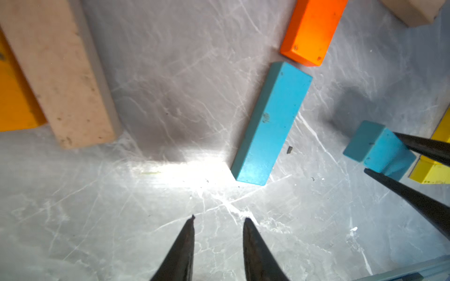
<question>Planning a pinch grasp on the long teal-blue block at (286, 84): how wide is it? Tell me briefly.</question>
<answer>I'd put it at 3.2 centimetres.</answer>
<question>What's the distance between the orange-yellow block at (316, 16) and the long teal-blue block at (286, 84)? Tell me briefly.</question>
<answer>Best guess: 4.3 centimetres.</answer>
